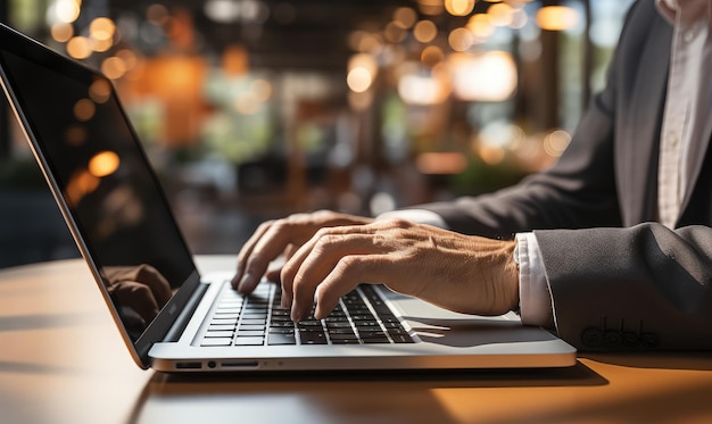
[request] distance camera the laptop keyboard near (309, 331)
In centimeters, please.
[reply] 67.9
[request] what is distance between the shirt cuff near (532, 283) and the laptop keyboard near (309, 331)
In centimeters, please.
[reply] 13.5
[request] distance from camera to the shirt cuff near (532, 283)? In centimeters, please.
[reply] 70.4
